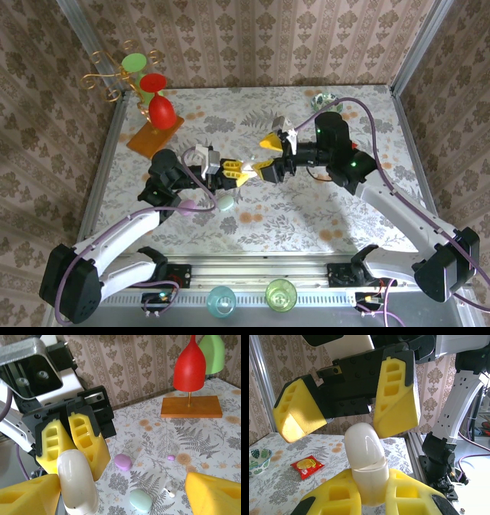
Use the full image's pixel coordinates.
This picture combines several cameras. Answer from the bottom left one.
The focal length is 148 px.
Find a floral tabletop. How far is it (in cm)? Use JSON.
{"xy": [150, 432], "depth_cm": 54.6}
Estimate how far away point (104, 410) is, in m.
0.183
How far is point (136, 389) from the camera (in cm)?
75.4
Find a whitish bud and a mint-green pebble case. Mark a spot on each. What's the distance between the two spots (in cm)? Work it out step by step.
Whitish bud: pixel (169, 491), depth ≈ 36.3 cm
Mint-green pebble case: pixel (140, 500), depth ≈ 35.0 cm
Gap across the image ≈ 7.6 cm
Depth gap = 36.3 − 35.0 = 1.3 cm
Distance = √(gap across the image² + depth gap²) = √(7.6² + 1.3²) = 7.7 cm
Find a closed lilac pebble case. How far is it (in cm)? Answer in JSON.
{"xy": [123, 462], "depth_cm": 44.5}
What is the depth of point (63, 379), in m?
0.155
